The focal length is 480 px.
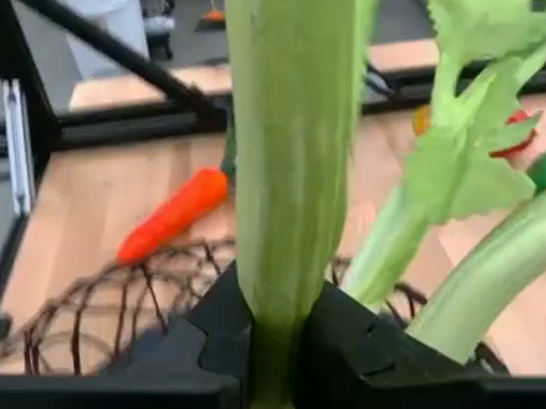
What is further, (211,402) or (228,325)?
(228,325)

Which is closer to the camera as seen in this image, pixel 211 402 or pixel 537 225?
pixel 211 402

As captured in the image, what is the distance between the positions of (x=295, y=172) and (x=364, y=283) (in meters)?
0.11

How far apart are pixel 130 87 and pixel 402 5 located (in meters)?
2.52

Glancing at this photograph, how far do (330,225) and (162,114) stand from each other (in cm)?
56.0

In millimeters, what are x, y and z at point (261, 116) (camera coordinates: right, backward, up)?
(-2, -67, 12)

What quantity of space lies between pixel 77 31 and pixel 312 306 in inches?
19.74

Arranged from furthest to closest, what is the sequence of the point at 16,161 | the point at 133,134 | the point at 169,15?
the point at 169,15, the point at 133,134, the point at 16,161

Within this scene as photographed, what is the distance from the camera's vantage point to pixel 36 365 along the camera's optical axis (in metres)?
0.30

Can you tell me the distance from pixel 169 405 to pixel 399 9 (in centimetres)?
303.5

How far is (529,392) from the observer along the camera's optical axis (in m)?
0.04

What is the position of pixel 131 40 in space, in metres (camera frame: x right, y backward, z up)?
(-0.647, -2.100, 0.751)

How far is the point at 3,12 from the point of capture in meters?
0.46

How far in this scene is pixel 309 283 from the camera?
0.08m

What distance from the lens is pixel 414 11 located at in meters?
2.74

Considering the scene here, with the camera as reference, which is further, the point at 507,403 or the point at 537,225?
the point at 537,225

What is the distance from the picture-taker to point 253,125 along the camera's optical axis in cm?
6.8

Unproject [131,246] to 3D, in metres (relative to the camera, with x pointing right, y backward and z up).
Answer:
(-0.132, -0.434, -0.039)

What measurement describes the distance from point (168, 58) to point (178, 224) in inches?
84.40

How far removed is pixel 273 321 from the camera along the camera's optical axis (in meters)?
0.08

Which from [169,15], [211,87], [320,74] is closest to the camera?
[320,74]

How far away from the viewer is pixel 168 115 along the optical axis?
1.965 feet

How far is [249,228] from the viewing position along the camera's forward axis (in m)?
0.08
